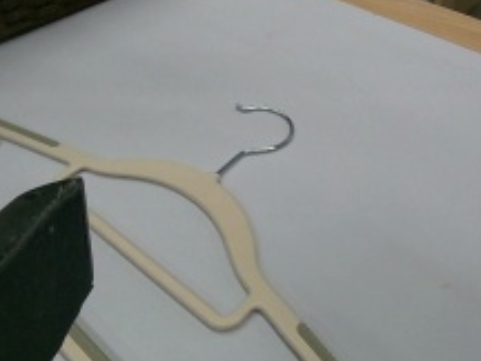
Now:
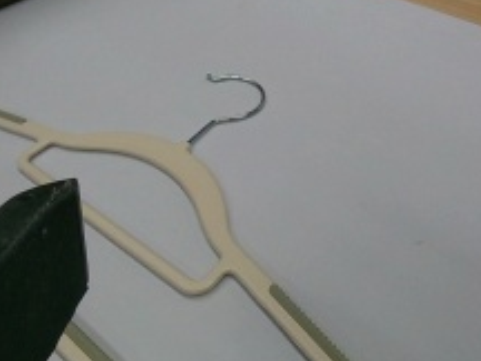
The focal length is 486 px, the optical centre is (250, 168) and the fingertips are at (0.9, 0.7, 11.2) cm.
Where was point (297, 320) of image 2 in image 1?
out of view
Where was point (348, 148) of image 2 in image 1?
[375, 185]
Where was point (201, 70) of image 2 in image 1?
[230, 100]
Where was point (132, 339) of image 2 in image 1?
out of view
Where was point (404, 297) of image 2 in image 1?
[430, 342]
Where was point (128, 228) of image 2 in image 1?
[157, 258]
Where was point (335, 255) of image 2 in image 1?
[362, 295]
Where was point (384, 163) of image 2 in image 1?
[409, 202]
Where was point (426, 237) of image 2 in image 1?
[451, 280]
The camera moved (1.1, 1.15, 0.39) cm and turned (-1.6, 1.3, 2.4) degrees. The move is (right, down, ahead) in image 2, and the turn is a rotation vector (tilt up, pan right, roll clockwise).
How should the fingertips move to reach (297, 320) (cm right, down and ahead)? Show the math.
Same point in image 1: out of view, so can't triangulate
Estimated depth: about 21.8 cm
Right of the camera = (x - centre x) * depth / focal length = (297 - 250) * 21.8 / 486 = 2.1 cm
Down from the camera = (y - centre y) * depth / focal length = (320 - 168) * 21.8 / 486 = 6.8 cm
From the fingertips = (right, down, depth) - fingertips = (2.1, 6.8, 21.8) - (0.9, 0.7, 11.2) = (1.2, 6.1, 10.6) cm
Is that point where the fingertips would close? no
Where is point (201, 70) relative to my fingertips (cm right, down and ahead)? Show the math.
Same point in image 1: (230, 100)
Lens distortion: small
Corrected for the turn = (230, 100) rotated by (1.6, -1.3, -2.4) degrees = (216, 87)
Disparity in y = 87 - 70 = 17 px
Pixels from centre = 87 - 168 = -81 px
Depth = (focal length * move down - pixels from centre * move ahead) / disparity = (486 * 1.15 - (-81) * 0.39) / 17 = (558.9 - (-31.59)) / 17 = 590.49 / 17 = 34.7 cm
Right of the camera = (x - centre x) * depth / focal length = (201 - 250) * 34.7 / 486 = -3.5 cm
Down from the camera = (y - centre y) * depth / focal length = (70 - 168) * 34.7 / 486 = -7.0 cm
From the fingertips = (right, down, depth) - fingertips = (-3.5, -7.0, 34.7) - (0.9, 0.7, 11.2) = (-4.4, -7.7, 23.5) cm
Is that point where the fingertips would close? no
